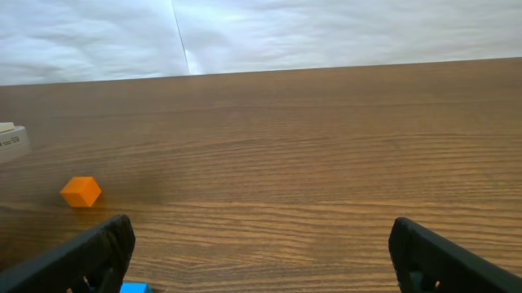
finger-to-orange cube gap - 30 cm
